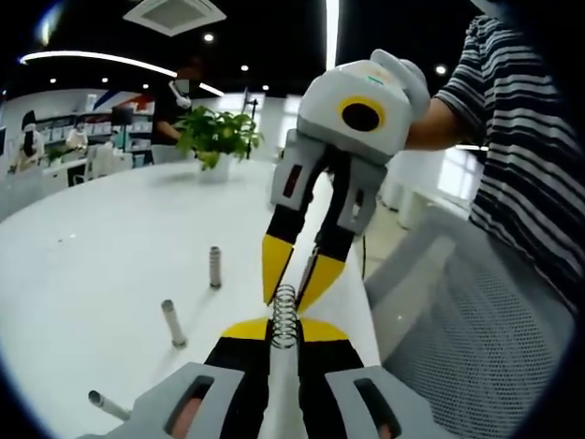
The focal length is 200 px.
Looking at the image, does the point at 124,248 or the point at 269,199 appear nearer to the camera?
the point at 124,248

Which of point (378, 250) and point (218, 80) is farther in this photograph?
point (218, 80)

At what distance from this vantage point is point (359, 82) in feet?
0.274

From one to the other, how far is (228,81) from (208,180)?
4.714m

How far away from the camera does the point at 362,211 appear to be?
0.140 metres

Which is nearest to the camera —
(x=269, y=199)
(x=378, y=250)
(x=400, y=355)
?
(x=400, y=355)

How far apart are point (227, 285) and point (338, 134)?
0.722 feet

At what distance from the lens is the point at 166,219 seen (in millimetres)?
387

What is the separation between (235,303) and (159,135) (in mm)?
1379

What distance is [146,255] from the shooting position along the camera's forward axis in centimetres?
25.5

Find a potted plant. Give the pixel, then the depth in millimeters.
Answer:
(217,135), 703 millimeters

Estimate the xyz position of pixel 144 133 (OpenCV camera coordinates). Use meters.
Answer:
(-3.732, -2.237, 3.650)

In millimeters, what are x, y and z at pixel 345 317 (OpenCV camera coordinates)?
(68, 123, 221)

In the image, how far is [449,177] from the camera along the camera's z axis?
124.57 inches

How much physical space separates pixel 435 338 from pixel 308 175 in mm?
236

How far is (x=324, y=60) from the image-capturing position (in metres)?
2.961

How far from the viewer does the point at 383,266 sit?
285 mm

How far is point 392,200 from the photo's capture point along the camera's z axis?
4203 mm
